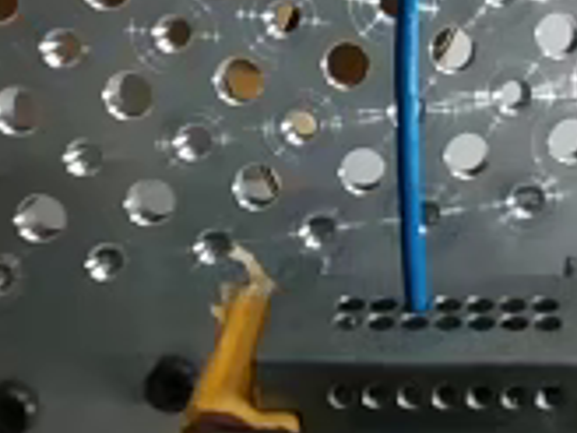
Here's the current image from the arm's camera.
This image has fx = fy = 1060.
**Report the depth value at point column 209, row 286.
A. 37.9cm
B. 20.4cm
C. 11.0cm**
B

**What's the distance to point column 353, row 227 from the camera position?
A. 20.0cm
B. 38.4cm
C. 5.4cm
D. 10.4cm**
A

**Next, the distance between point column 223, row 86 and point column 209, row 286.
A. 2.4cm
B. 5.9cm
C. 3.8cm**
C

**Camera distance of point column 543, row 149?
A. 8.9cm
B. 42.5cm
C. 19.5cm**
C

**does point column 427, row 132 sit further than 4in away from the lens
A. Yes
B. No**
A

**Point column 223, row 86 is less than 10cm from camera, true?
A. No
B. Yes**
A

